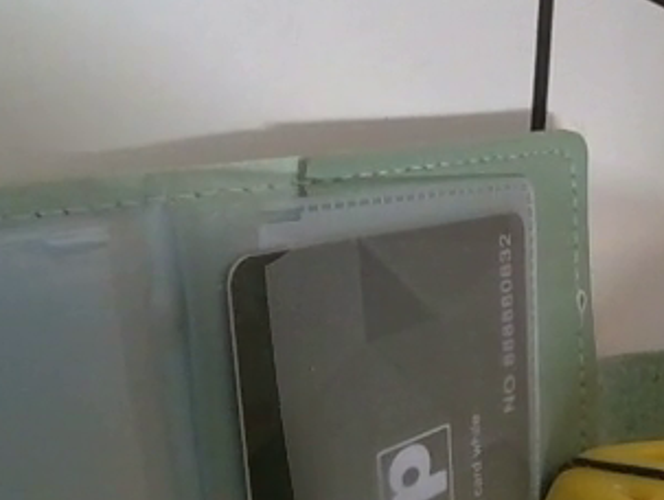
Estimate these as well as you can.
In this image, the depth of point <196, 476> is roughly 10 centimetres.
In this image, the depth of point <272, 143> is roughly 11 centimetres.
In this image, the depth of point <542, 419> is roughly 13 centimetres.
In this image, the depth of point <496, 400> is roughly 13 centimetres.
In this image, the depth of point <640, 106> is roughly 16 centimetres.
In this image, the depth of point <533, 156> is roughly 14 centimetres.
